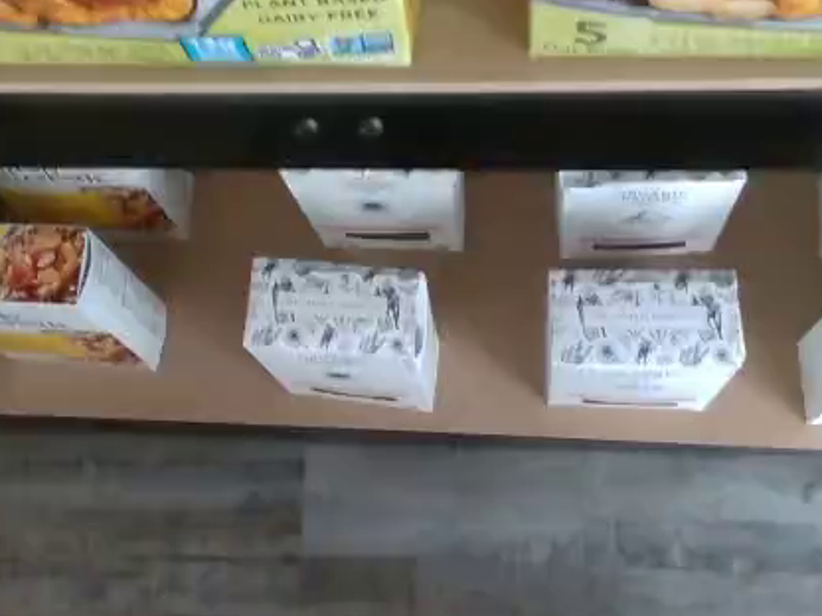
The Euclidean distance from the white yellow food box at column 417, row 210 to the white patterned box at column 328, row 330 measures 6 inches.
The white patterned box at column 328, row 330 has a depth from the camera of 32 inches.
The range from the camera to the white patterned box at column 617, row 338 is 31 inches.
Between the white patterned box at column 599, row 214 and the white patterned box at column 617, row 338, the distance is 5 inches.
